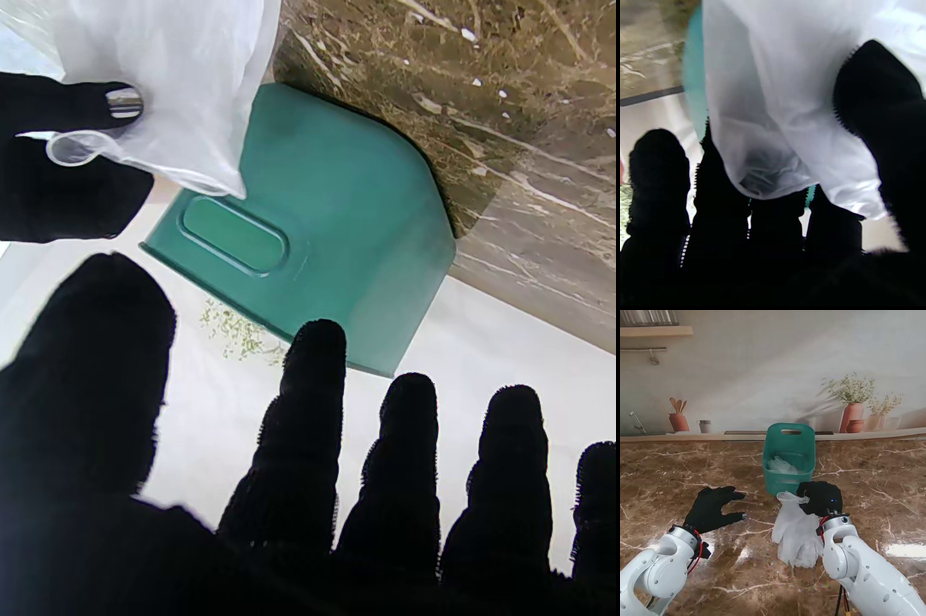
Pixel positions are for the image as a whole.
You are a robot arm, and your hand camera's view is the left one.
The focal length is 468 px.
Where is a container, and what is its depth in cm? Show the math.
Location: (316, 231)
Edge pixels: (257, 323), (384, 124)
Size in pixels = √((384 - 257)² + (323 - 124)²) = 236 px
Real size ≈ 14.4 cm
Depth = focal length × real size / size in pixels = 468 × 14.4 / 236 = 28.6 cm
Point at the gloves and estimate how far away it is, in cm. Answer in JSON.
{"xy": [32, 105], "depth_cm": 21.0}
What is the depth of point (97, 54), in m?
0.228
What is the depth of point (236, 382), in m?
0.746
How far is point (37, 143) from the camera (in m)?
0.236
